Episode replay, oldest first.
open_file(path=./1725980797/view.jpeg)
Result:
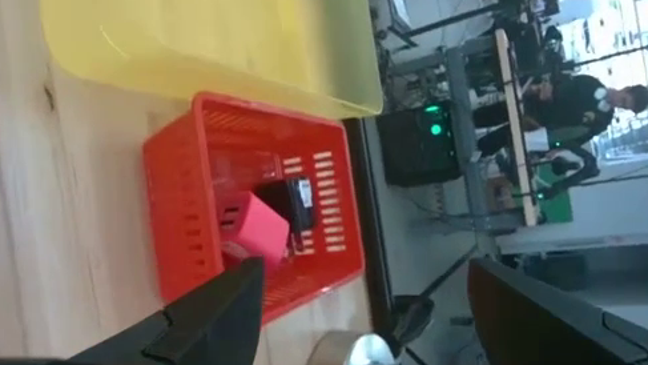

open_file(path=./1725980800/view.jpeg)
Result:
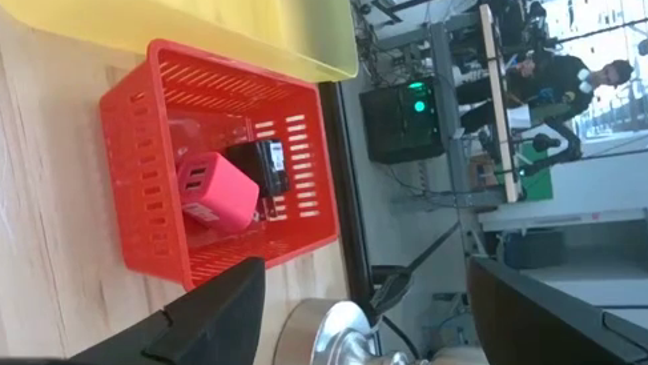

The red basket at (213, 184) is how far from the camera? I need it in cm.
24
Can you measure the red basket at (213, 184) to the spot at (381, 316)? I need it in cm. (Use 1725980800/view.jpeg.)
28
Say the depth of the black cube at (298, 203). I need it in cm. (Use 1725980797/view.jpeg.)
30
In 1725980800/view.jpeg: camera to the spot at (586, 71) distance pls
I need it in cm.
273
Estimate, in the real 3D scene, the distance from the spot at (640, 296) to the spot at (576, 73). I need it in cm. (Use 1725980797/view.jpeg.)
213
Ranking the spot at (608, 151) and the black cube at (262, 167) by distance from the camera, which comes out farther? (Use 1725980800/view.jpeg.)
spot at (608, 151)
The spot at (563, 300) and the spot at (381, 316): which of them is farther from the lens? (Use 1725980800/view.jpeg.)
spot at (381, 316)
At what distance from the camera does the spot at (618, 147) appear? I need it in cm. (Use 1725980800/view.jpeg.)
289
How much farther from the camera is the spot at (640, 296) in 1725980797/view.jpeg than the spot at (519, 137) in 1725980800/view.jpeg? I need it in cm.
91
